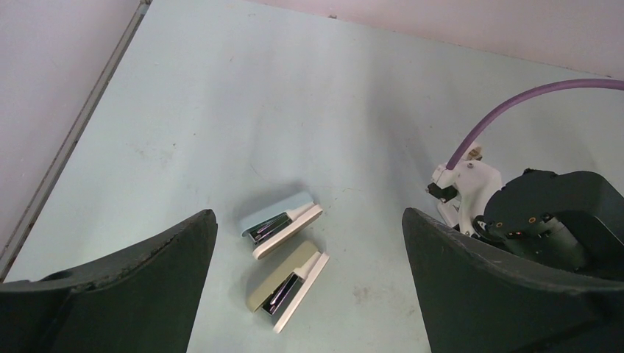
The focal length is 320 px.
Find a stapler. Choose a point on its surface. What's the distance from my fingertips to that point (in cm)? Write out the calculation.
Where the fingertips would meet: pixel (309, 214), depth ≈ 14.9 cm
Stapler: pixel (278, 296), depth ≈ 34.9 cm
Ahead = object depth − fingertip depth = 34.9 − 14.9 = 20.0 cm
Right of the fingertips ≈ -3.7 cm
Down from the fingertips ≈ 11.4 cm
Straight-line distance = √(ahead² + right² + down²) = √(20.0² + (-3.7)² + 11.4²) = 23.3 cm
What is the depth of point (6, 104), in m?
0.359
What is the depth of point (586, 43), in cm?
68.5
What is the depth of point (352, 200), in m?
0.451
